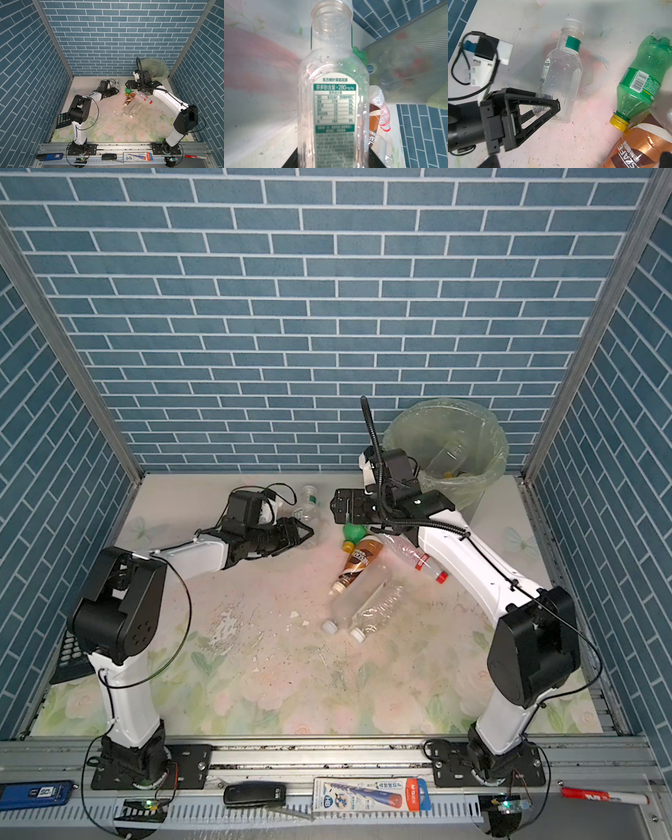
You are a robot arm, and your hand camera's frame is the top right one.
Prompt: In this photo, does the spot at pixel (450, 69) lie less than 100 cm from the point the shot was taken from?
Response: yes

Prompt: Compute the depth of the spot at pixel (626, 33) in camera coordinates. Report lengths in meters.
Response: 0.336 m

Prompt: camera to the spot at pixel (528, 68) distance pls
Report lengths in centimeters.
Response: 43.7 cm

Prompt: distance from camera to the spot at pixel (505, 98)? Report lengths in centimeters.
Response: 21.3 cm

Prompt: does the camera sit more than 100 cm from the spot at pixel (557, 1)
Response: no

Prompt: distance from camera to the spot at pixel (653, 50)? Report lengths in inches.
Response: 9.9 in

